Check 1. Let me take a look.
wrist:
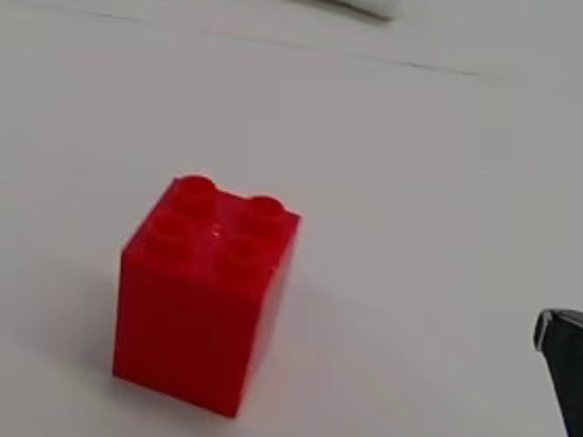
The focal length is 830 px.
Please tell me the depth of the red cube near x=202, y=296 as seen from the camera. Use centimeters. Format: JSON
{"result_cm": 15.6}
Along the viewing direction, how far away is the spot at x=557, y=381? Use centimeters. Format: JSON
{"result_cm": 9.9}
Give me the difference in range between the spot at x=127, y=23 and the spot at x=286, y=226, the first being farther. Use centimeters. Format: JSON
{"result_cm": 14.9}
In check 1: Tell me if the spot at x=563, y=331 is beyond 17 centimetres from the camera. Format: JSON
{"result": false}
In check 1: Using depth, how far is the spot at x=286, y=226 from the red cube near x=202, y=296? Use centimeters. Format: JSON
{"result_cm": 2.5}
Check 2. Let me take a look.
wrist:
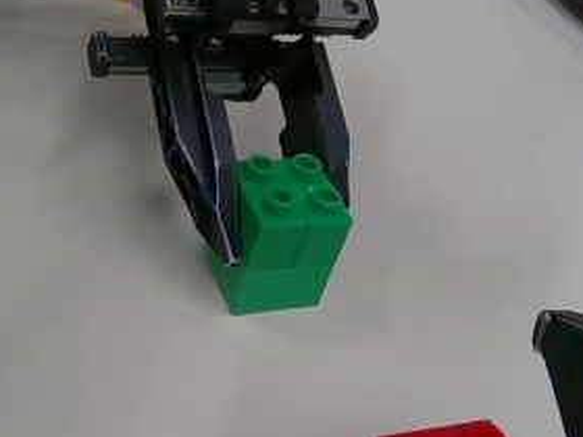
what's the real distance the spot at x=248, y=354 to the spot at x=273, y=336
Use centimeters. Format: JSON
{"result_cm": 1.2}
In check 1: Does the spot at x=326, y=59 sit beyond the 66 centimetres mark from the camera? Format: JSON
{"result": false}
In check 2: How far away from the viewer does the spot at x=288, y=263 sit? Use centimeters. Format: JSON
{"result_cm": 23.6}
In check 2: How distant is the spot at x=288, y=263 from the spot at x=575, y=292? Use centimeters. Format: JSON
{"result_cm": 10.6}
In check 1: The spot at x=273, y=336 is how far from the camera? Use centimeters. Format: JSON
{"result_cm": 18.5}
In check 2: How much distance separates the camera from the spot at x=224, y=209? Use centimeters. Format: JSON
{"result_cm": 23.9}
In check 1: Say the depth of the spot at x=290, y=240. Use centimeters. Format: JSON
{"result_cm": 16.7}
